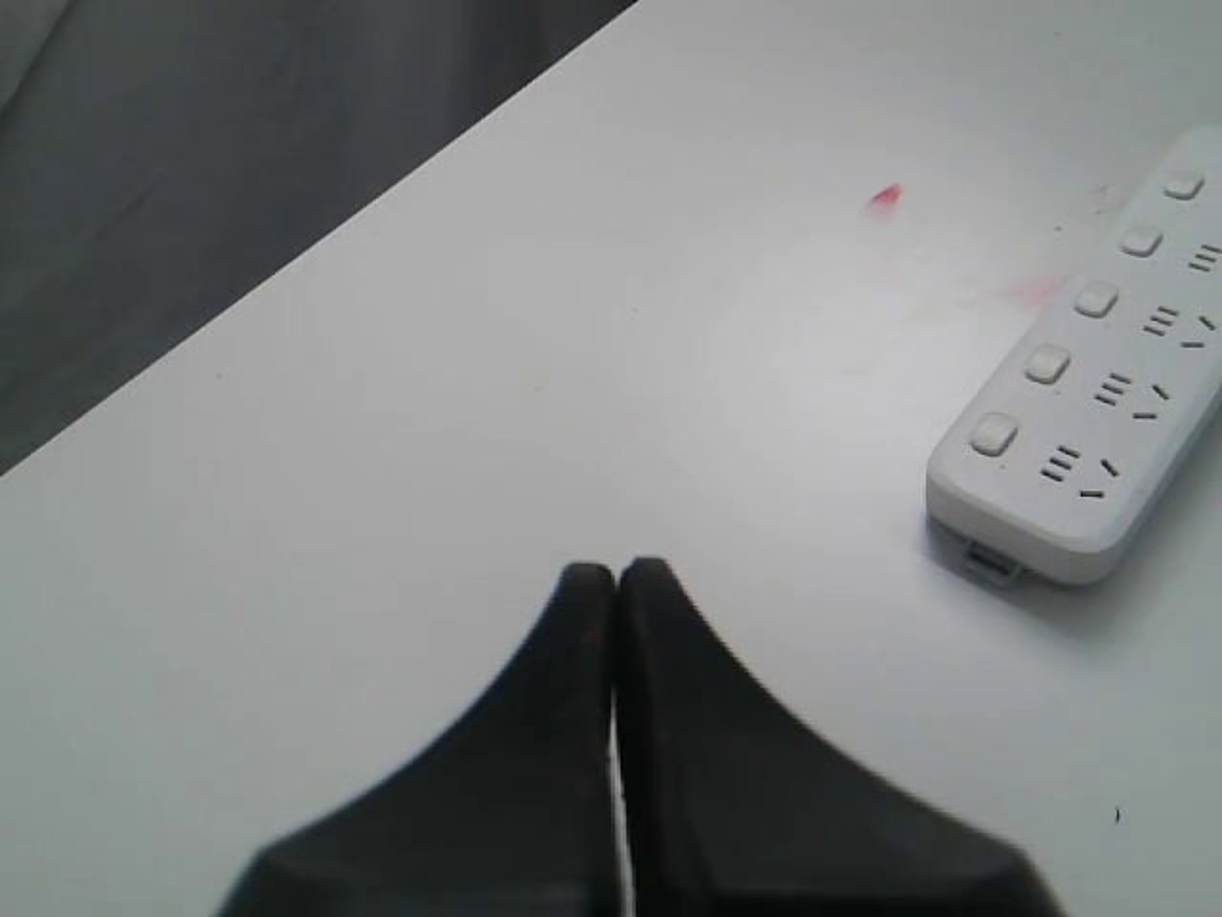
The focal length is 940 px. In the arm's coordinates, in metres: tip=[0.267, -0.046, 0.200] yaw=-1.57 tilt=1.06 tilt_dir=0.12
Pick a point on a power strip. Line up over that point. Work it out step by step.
Power strip: at (1093, 402)
Spot straight below the gripper: below the image
Error right in the image ≈ 0.147 m
Error up in the image ≈ 0.184 m
Image right, in the arm's axes = (cos(yaw), sin(yaw)) = (cos(-1.57), sin(-1.57)) = (0.001, -1.000)
Image up, in the arm's axes = (-sin(yaw), cos(yaw)) = (1.000, 0.001)
Move = error right · image right + error up · image up = 0.147 · (0.001, -1.000) + 0.184 · (1.000, 0.001) = (0.184, -0.147) m
Target = tip + move = (0.267, -0.046) + (0.184, -0.147) = (0.451, -0.193) m
Distance to move = √(0.184² + (-0.147)²) = 0.236 m
Already lined up (within 0.02 m)? 0.236 ≥ 0.02, so no
